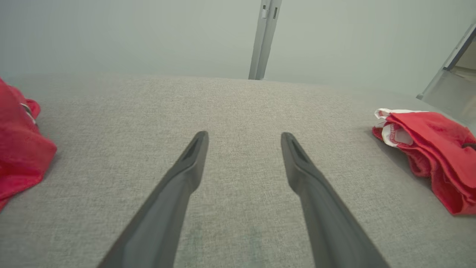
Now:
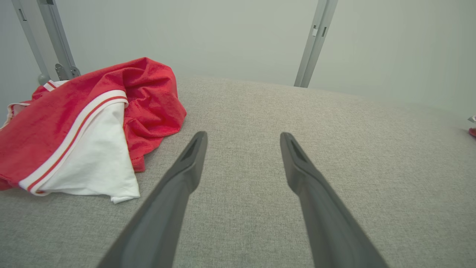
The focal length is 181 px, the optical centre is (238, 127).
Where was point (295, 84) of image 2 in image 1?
[249, 76]
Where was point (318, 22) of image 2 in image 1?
[268, 1]
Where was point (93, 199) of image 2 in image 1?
out of view
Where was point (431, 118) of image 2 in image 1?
[391, 104]
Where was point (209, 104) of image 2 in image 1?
[111, 121]
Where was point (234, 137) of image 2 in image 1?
[138, 176]
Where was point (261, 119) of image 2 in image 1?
[188, 136]
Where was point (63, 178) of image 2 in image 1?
out of view
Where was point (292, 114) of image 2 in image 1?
[233, 123]
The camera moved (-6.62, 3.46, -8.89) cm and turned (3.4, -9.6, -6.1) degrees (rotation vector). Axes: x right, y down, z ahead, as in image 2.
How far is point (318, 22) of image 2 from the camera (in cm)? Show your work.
Match in image 1: (268, 1)
Lens distortion: small
With the camera's turn undone = (268, 1) rotated by (-3.4, 9.6, 6.1) degrees = (312, 16)
Disparity in x = 312 − 318 = -6 px, too small to triangulate
Depth ≈ 68.2 cm
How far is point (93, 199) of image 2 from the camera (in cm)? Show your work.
Match in image 1: out of view, so can't triangulate
Depth ≈ 18.1 cm
